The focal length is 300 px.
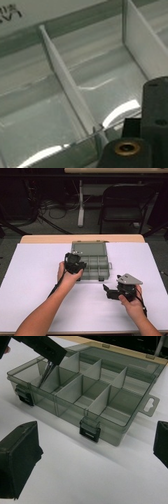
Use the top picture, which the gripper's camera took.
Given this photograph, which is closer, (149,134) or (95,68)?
(149,134)

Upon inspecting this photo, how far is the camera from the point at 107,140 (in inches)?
5.08

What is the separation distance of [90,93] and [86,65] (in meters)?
0.020

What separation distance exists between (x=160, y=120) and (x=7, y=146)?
0.117 meters

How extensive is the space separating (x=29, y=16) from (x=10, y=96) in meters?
0.062

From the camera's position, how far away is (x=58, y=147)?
172 mm

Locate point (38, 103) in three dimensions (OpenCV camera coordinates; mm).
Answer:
(-25, 12, 187)

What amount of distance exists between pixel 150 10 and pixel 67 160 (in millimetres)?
105

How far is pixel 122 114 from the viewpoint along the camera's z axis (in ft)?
0.583

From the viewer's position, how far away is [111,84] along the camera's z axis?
0.189 metres

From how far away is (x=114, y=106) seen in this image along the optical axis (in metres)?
0.181

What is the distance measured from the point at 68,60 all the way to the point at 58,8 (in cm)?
4.9

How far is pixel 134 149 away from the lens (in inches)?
2.70

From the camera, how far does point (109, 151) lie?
0.228 ft

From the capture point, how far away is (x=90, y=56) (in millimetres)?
199

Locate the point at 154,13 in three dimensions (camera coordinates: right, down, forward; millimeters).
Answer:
(45, -46, 192)

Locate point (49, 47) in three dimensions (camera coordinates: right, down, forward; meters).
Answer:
(-0.016, -0.017, 0.158)

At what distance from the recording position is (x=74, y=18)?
0.550ft

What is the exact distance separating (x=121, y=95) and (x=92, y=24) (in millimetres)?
44
